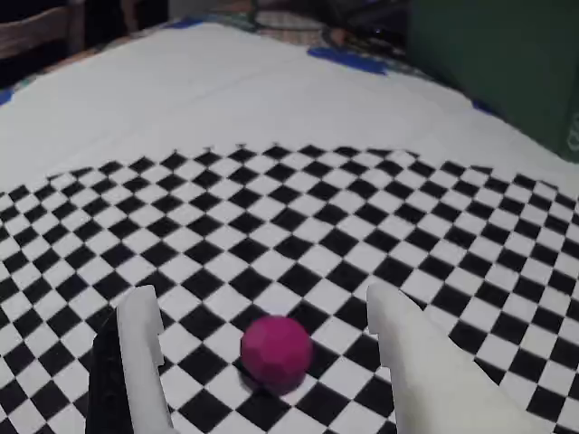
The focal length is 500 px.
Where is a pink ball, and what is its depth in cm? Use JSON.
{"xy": [276, 351], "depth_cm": 21.1}
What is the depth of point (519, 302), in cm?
27.8
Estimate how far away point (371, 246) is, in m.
0.312
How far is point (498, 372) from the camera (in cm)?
23.6
